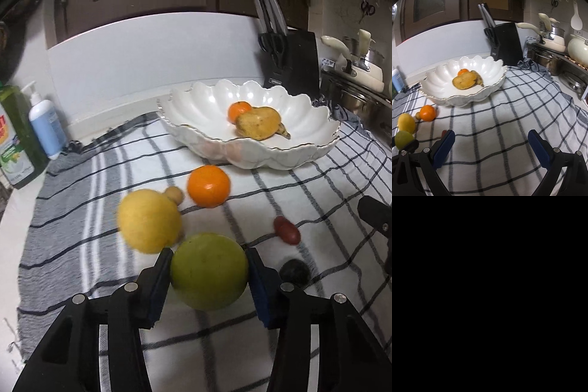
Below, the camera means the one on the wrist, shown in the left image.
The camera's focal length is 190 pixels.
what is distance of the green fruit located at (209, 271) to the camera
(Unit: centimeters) 8.5
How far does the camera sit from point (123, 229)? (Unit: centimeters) 13.9
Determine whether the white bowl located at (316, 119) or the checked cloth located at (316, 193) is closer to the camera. checked cloth
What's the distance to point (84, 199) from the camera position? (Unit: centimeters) 22.4
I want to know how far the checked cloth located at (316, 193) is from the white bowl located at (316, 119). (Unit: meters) 0.155
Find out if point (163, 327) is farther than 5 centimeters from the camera yes
